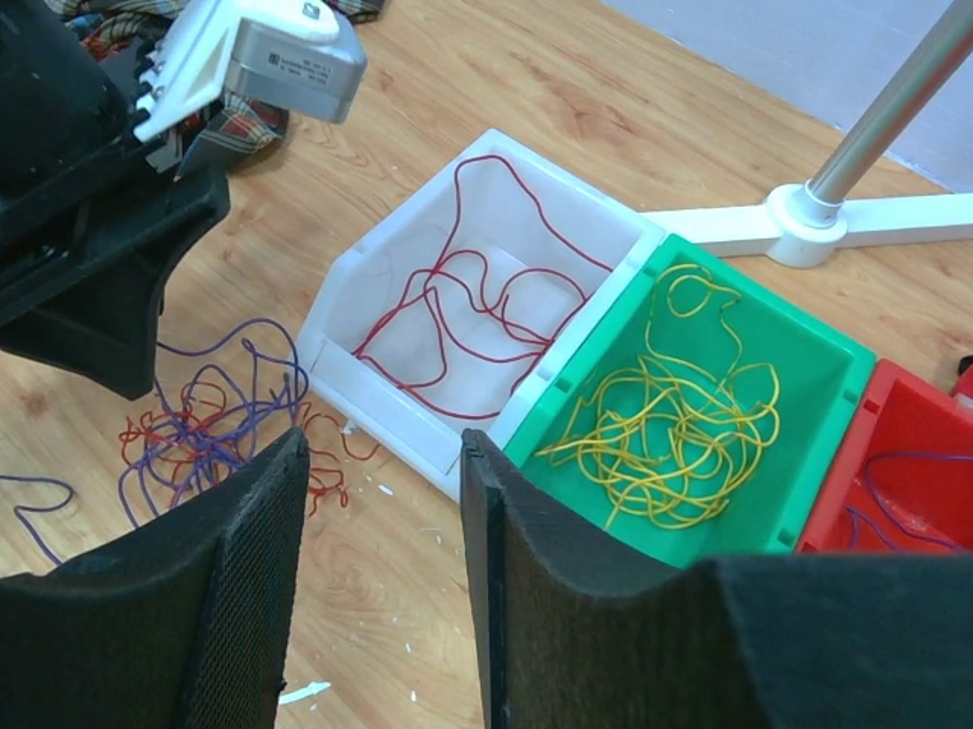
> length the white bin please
18.5 cm
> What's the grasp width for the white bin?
11.8 cm
